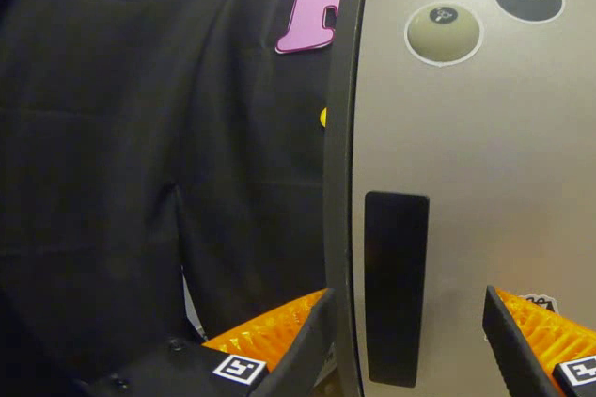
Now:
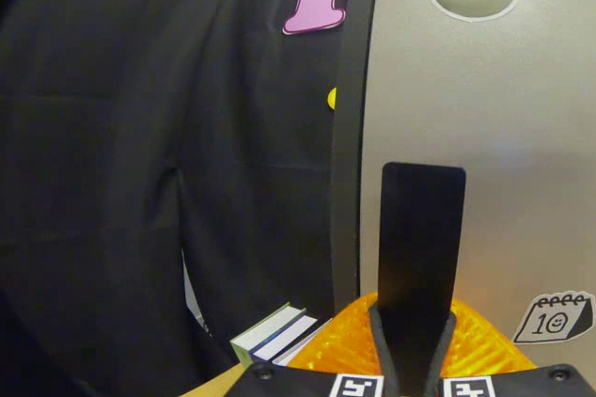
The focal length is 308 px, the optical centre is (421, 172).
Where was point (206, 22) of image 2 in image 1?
[201, 38]
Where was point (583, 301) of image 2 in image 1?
[544, 303]
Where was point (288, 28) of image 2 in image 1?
[280, 47]
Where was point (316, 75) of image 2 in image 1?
[308, 93]
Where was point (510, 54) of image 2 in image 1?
[476, 91]
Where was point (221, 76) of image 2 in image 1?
[216, 93]
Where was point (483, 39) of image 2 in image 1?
[452, 78]
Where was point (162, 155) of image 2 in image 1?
[160, 171]
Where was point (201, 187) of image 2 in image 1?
[199, 202]
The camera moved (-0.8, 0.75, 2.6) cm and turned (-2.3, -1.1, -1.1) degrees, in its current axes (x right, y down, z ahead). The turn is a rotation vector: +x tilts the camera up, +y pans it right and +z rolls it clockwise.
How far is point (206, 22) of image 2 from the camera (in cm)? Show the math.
Match in image 1: (201, 38)
Lens distortion: too large to triangulate
Depth by eye ≈ 67.3 cm
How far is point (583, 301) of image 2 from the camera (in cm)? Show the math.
Match in image 1: (544, 303)
Lens distortion: too large to triangulate
Depth by eye ≈ 13.3 cm
